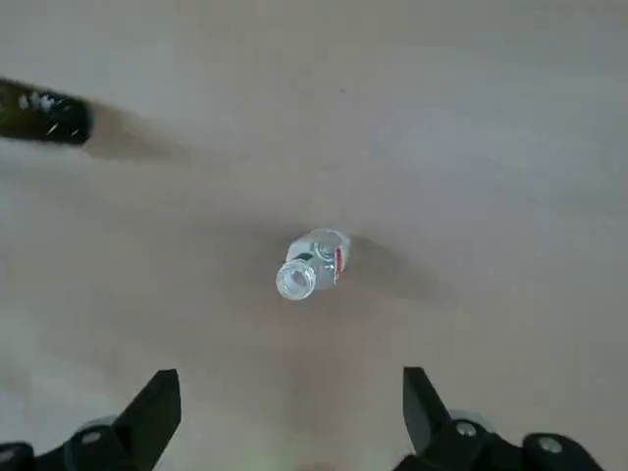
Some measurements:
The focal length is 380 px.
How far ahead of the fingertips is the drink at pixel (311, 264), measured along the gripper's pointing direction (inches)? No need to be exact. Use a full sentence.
The fingertips would come level with the drink at pixel (311, 264) after a forward move of 10 in.

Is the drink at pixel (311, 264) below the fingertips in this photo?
No.

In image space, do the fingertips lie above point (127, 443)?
Yes.

